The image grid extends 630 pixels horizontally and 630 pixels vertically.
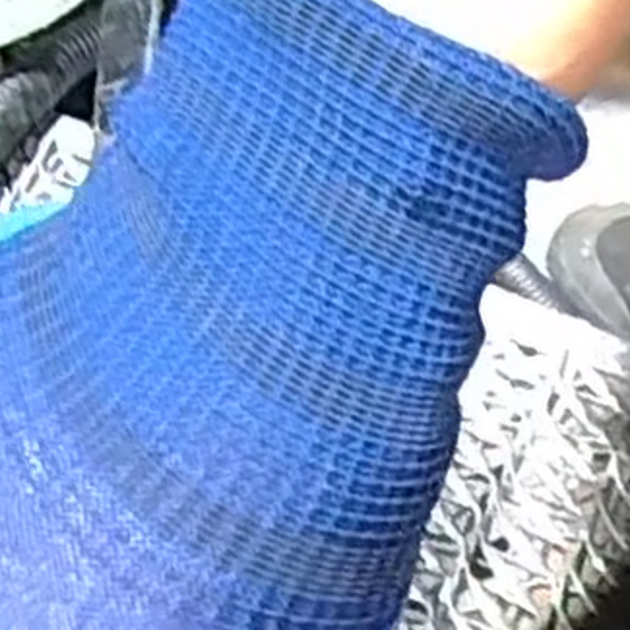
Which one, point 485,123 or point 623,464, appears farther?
point 623,464

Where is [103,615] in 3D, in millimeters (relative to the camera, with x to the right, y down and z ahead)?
(-28, 39, 171)

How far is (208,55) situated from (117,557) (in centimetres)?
7.0

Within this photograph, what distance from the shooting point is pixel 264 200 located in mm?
177

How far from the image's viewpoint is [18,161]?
1.556 ft

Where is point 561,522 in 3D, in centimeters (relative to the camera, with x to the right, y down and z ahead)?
(7.6, 6.4, 41.4)

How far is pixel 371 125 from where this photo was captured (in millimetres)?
171

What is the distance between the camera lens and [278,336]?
17.5 cm

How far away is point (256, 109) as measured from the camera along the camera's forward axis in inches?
6.97

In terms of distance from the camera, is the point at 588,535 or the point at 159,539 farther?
the point at 588,535

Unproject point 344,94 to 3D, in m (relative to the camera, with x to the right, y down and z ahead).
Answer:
(0.004, -0.029, 0.171)

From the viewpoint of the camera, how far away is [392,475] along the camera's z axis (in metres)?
0.18

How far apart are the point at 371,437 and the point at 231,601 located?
0.03 m

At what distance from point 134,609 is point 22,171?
0.33m

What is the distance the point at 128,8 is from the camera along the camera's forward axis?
22.6 centimetres

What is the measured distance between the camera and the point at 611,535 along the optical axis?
0.41 metres

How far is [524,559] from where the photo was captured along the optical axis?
0.41 metres

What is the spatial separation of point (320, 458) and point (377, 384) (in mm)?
12

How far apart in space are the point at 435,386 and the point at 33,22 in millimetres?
315
